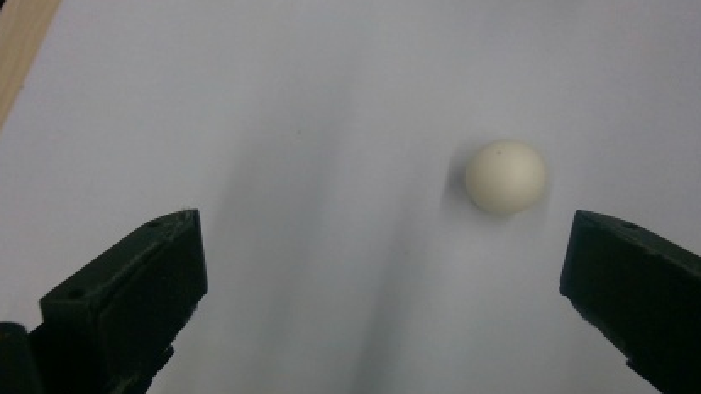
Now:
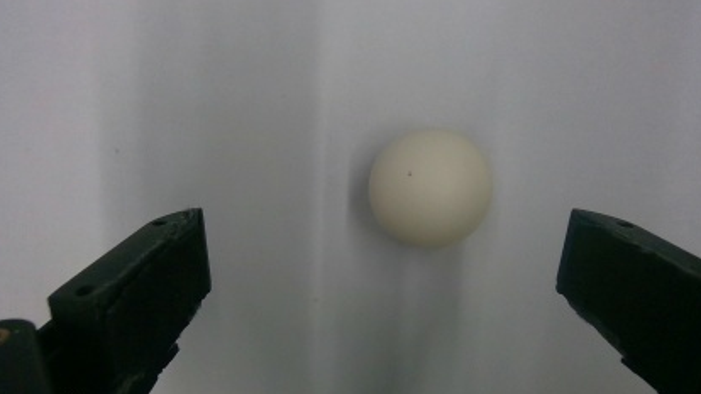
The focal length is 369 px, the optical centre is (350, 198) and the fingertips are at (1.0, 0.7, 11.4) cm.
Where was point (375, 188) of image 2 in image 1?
[469, 177]
